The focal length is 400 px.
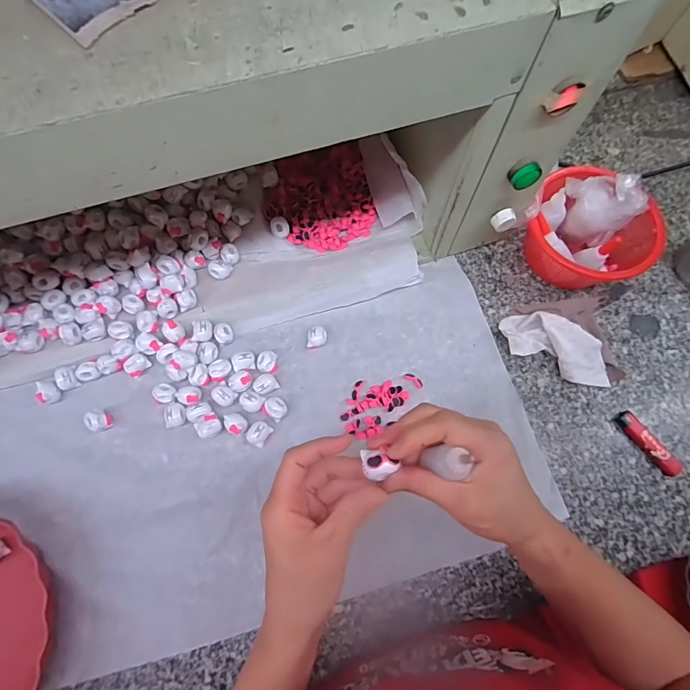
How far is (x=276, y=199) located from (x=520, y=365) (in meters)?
0.356

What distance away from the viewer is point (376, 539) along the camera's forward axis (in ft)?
1.319

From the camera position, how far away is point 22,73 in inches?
8.70

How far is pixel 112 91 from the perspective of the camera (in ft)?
0.722

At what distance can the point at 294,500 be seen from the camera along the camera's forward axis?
0.266m

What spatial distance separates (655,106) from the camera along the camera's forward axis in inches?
24.29

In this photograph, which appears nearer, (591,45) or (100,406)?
(591,45)

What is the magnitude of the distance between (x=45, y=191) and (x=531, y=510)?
0.367 meters

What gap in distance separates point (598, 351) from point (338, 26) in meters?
0.419

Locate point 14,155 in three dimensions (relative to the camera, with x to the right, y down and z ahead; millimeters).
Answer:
(-178, -102, 217)

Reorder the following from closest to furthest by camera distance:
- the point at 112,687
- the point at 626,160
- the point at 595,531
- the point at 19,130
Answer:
the point at 19,130 < the point at 112,687 < the point at 595,531 < the point at 626,160

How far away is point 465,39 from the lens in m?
0.248

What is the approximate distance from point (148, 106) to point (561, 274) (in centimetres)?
44.7

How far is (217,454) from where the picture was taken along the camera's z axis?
17.15 inches

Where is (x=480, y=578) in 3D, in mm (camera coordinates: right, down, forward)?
(134, 231, 398)

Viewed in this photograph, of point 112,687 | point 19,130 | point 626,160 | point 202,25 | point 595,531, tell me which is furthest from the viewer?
point 626,160

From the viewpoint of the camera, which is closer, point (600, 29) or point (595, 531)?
point (600, 29)

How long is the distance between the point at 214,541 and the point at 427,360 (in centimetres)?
29.7

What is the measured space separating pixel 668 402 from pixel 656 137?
1.325 feet

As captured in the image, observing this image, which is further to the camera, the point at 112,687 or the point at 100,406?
the point at 100,406

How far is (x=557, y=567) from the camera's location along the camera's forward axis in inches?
10.93

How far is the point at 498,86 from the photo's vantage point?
11.47 inches

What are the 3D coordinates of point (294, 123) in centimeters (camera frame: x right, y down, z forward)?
(-3.2, -14.3, 26.1)
